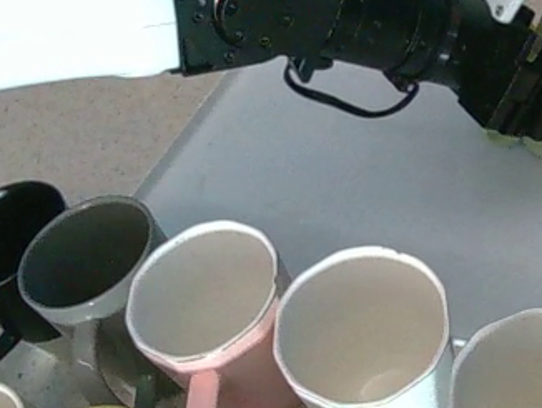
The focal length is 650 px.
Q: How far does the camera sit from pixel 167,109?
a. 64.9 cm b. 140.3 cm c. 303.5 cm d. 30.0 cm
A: a.
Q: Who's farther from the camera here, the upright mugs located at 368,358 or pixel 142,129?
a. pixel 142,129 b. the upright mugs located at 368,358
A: a.
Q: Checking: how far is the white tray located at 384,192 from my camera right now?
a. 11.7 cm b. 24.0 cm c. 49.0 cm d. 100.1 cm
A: c.
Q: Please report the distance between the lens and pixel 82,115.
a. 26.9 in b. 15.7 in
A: a.
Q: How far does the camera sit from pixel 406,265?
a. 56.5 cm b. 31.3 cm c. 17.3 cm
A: b.
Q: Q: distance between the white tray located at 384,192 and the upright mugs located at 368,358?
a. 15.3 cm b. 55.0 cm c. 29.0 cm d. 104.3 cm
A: a.
